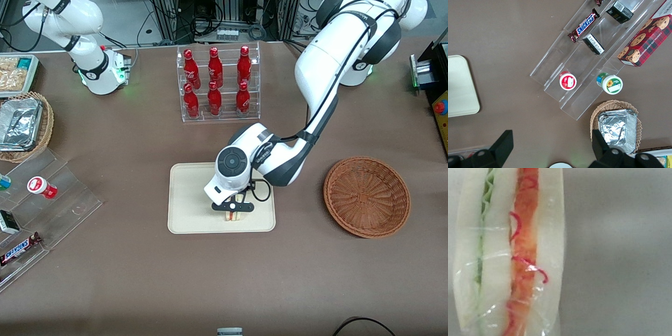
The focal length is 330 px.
### How far from the camera would you say the sandwich located at (511,255) is?
A. 145 mm B. 244 mm
A

### Which is nearer to the camera, would you say: the spot at (617,288) or the spot at (511,249)?
A. the spot at (511,249) B. the spot at (617,288)
A

### The sandwich located at (511,255) is how far from the spot at (598,299)?
A. 173 mm B. 104 mm C. 37 mm D. 62 mm
B

### What distance is there between the spot at (617,288) and the spot at (617,178)?
A. 36 mm B. 18 mm C. 150 mm D. 74 mm
D

